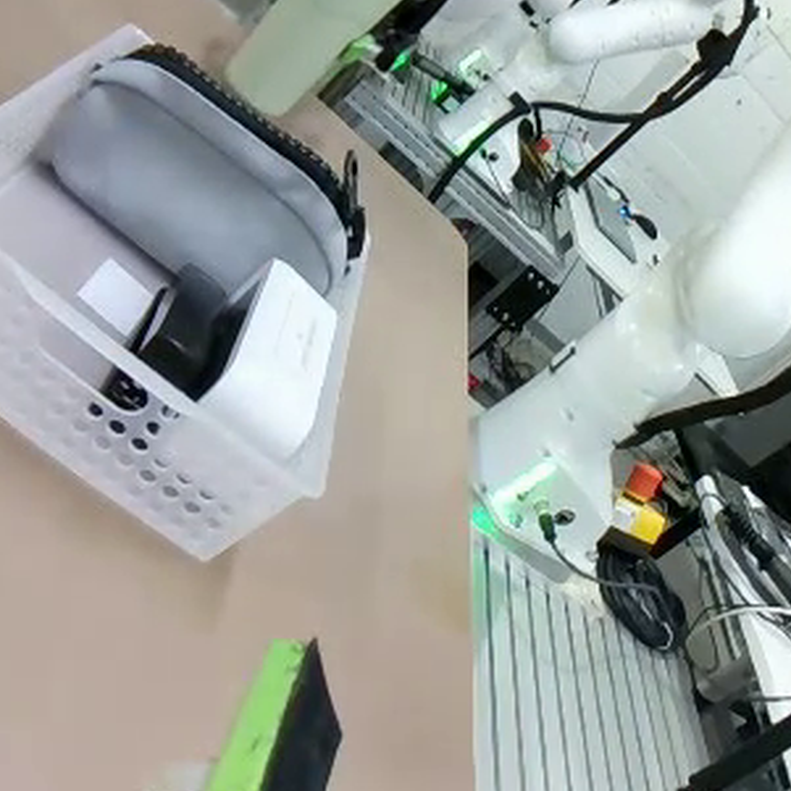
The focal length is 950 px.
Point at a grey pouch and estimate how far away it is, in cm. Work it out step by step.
Position in the image: (161, 153)
Opposite edges: (160, 264), (251, 110)
Size in pixels = √((251 - 160)² + (264 - 110)²) = 179 px
Physical size ≈ 10.8 cm
Distance = focal length · physical size / size in pixels = 950 · 10.8 / 179 = 57.3 cm
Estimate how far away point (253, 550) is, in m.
0.493
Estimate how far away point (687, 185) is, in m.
3.523
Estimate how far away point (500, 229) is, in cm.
212.6
